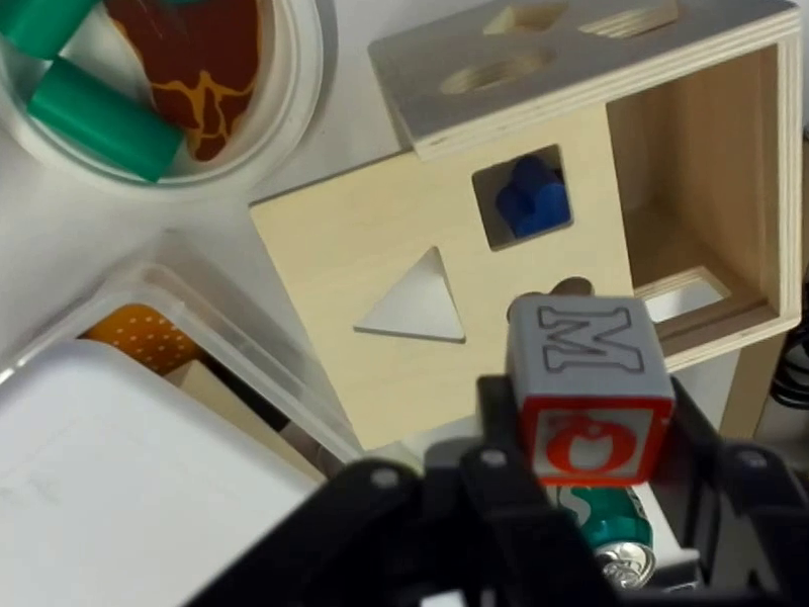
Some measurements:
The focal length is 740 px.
Would you say the cube at [593, 344] is wider than 0.07m? Answer yes or no. No.
What depth does the camera see the box at [325, 249] at? Tell me briefly. From the lens, the box at [325, 249] is about 0.272m away.
